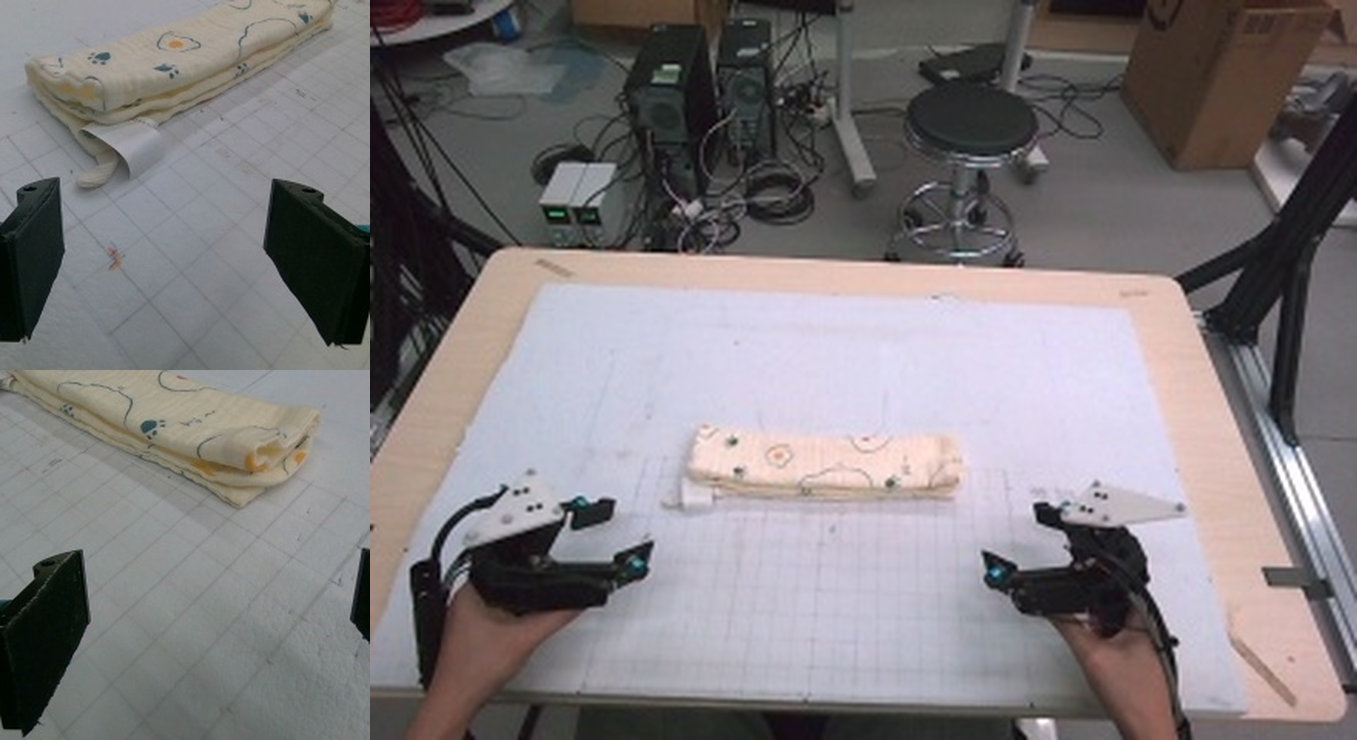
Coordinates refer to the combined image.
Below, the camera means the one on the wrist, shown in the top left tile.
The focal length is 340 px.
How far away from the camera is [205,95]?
227 mm

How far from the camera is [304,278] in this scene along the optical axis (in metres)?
0.089

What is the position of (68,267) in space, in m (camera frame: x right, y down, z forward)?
(-0.050, 0.035, 0.138)

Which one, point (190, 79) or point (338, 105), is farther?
point (338, 105)

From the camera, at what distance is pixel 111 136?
0.171 meters

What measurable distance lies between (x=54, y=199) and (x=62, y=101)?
117 millimetres

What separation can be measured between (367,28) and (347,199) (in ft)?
0.804

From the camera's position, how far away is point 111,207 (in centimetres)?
16.2

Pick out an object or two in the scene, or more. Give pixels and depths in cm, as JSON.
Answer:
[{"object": "white label", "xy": [133, 145], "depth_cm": 17.2}]

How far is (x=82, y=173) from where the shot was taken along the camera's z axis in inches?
6.58

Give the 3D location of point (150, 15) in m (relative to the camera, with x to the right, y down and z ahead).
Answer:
(-0.031, -0.151, 0.297)

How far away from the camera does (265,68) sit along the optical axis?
27.5cm

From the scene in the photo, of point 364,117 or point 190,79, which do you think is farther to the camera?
point 364,117

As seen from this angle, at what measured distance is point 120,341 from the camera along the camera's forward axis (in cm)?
12.5

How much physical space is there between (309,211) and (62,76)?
0.147 m

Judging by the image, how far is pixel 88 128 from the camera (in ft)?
0.560

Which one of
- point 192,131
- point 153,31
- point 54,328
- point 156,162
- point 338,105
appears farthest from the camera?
point 338,105
